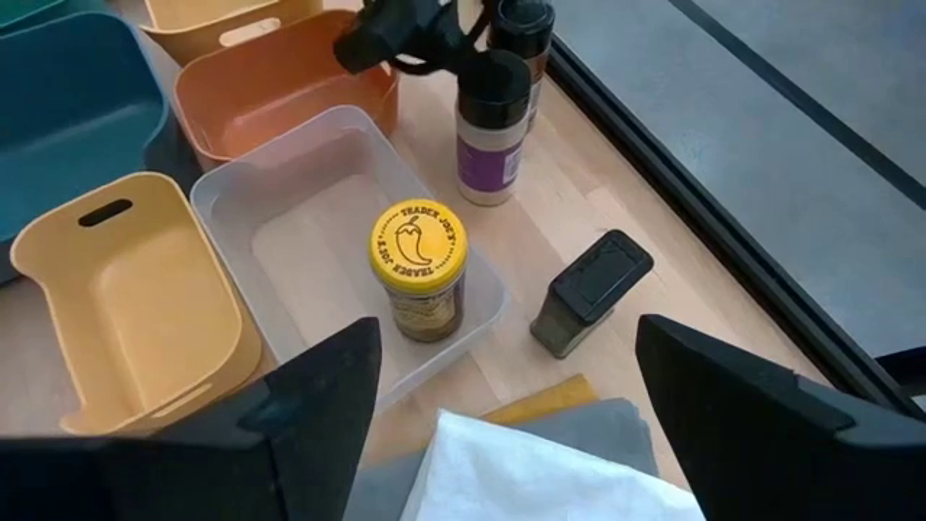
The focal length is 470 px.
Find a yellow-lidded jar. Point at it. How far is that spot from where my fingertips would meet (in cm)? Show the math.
Where the fingertips would meet: at (506, 342), depth ≈ 10.9 cm
Yellow-lidded jar: at (418, 268), depth ≈ 22.6 cm
Forward = object depth - fingertip depth = 22.6 - 10.9 = 11.7 cm
Right of the fingertips ≈ -3.1 cm
Down from the fingertips ≈ -1.5 cm
Distance = √(forward² + right² + down²) = √(11.7² + (-3.1)² + (-1.5)²) = 12.2 cm
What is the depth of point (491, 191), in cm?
35.1
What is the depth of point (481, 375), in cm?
31.5
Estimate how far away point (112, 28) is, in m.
0.355
